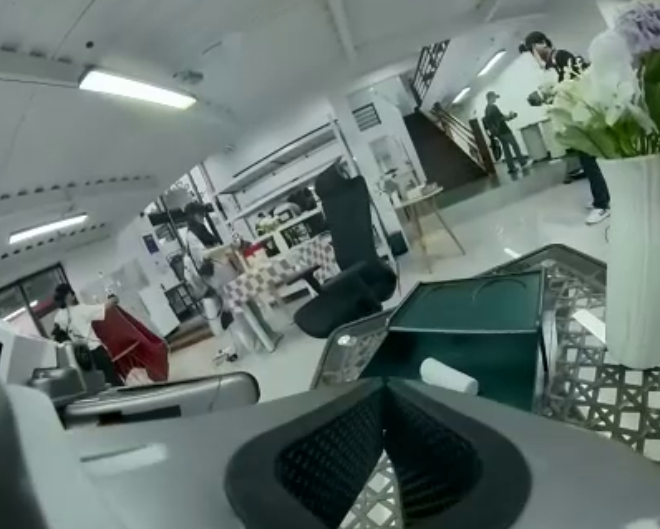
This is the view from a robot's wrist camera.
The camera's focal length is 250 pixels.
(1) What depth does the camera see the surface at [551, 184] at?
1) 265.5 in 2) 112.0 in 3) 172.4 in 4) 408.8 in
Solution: 2
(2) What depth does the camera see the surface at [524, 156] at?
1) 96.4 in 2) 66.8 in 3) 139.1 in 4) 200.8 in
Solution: 3
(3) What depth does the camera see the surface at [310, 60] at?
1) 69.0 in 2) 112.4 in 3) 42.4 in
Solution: 2
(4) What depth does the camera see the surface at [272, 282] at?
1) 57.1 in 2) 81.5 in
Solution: 2
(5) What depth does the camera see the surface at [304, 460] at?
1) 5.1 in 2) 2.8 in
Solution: 2
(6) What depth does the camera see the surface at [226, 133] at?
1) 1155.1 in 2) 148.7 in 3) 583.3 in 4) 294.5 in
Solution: 2
